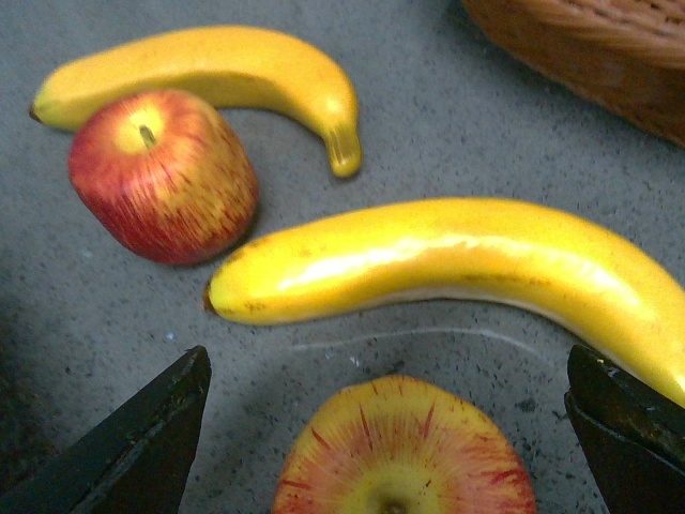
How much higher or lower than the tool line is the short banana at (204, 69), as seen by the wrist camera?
up: 46mm
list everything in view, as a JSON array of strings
["banana", "banana", "red and yellow apple", "red and yellow apple", "brown woven basket", "grey speckled surface", "dark gripper fingers"]
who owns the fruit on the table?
Can't tell who owns it from a photo.
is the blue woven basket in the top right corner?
There's a woven basket in the top right corner, but it's brown, not blue.
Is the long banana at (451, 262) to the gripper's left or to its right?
right
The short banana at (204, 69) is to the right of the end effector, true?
no
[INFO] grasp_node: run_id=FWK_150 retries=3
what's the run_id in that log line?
The run_id is FWK_150.
